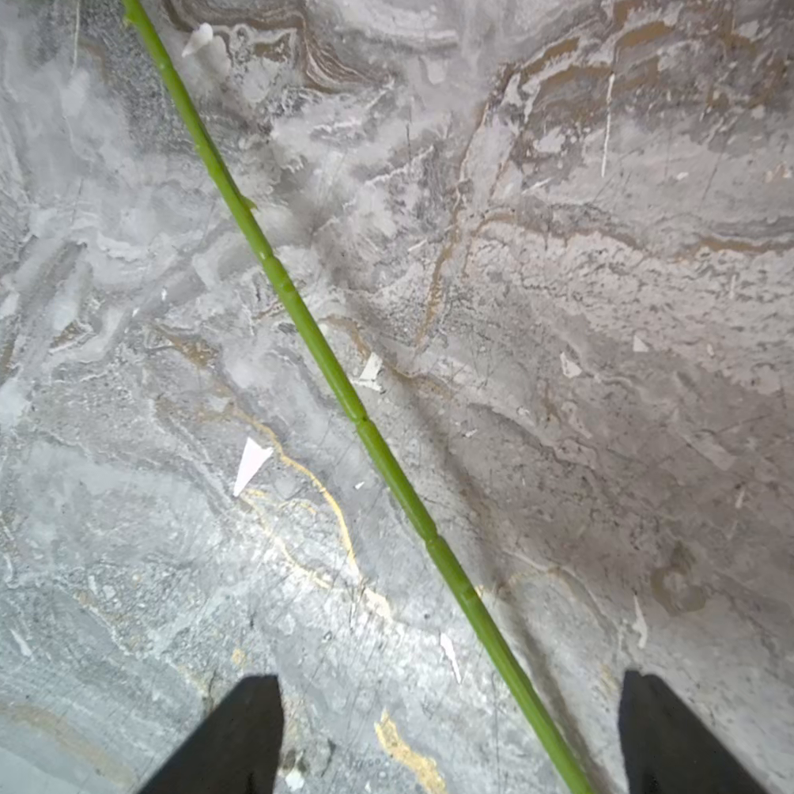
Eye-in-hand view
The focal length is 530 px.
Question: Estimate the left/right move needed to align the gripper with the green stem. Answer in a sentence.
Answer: The lateral offset of the green stem from the gripper fingertips is 2.0 cm to the left.

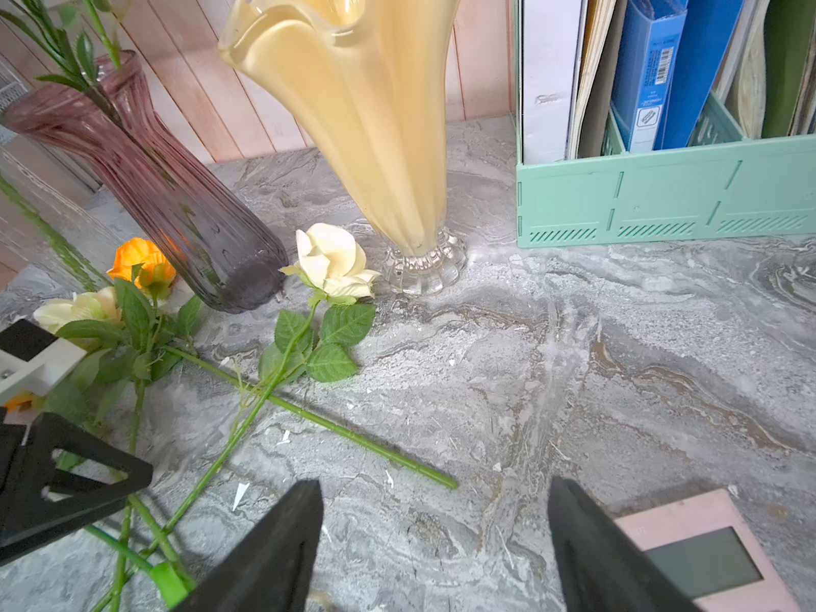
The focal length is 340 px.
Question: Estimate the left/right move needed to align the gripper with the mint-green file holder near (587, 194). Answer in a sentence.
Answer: The lateral offset of the mint-green file holder from the gripper fingertips is 12.8 cm to the right.

